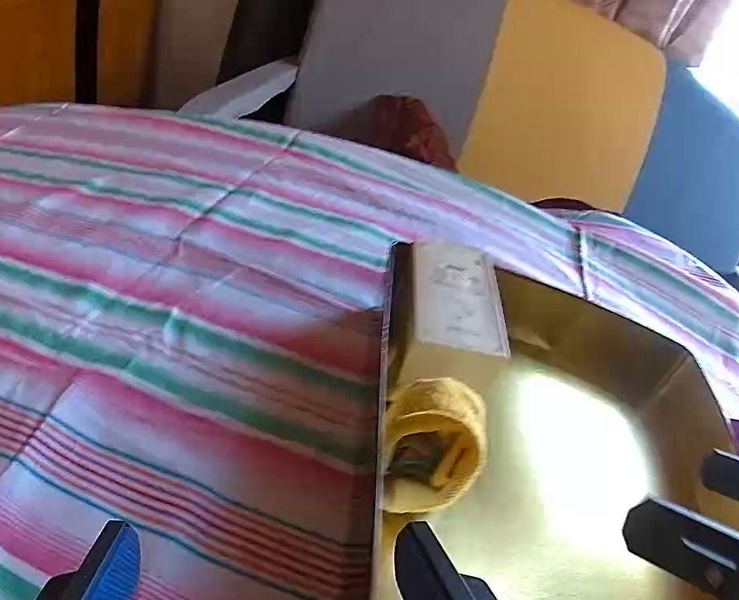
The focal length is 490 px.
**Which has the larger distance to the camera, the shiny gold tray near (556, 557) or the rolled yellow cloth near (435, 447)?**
The shiny gold tray.

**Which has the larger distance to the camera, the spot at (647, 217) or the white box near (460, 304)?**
The spot at (647, 217).

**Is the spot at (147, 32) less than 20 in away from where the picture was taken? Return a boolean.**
False

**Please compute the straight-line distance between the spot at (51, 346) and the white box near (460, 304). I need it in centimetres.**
23.8 cm.

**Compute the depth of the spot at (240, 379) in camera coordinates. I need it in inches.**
10.4 in.

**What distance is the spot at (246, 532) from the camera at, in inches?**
7.6 in.

